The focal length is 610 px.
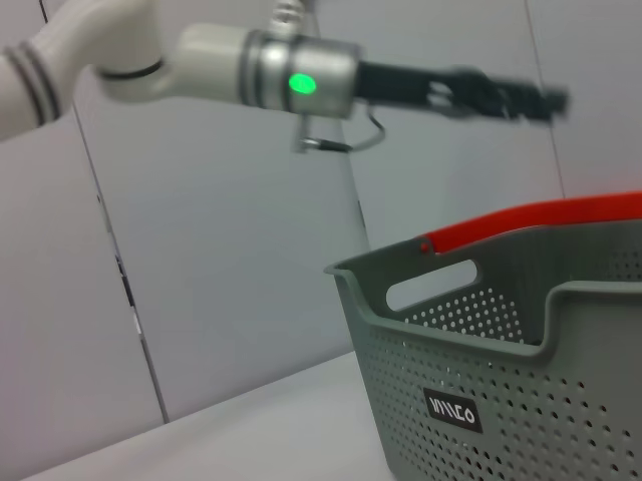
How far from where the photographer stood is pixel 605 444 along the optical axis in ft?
0.961

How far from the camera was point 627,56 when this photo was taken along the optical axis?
0.552m

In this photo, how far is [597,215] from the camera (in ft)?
1.835

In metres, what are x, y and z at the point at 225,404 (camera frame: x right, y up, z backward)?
(-0.146, -0.232, -0.872)

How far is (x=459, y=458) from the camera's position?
1.354 ft

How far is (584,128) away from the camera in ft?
2.040

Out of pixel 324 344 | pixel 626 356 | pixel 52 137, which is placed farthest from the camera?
pixel 324 344

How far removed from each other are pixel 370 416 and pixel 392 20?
1.681 feet

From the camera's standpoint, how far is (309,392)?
829 millimetres

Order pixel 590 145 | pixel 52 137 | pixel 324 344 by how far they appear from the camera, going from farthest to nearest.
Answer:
pixel 324 344 > pixel 52 137 > pixel 590 145

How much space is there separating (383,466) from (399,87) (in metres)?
0.349

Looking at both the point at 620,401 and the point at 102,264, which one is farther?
the point at 102,264

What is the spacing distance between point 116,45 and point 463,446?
406 mm

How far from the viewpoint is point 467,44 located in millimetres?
728

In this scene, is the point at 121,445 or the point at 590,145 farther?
the point at 121,445

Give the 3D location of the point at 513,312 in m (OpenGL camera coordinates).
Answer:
(0.192, -0.072, -0.630)

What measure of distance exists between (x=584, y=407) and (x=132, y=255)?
0.684 meters

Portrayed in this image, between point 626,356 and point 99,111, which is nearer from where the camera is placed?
point 626,356

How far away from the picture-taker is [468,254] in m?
0.617

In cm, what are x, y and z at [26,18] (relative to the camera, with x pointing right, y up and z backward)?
(-39.3, 29.4, -80.2)

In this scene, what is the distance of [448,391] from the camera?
40.0 centimetres

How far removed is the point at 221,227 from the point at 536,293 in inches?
18.24

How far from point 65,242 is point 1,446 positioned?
11.02 inches
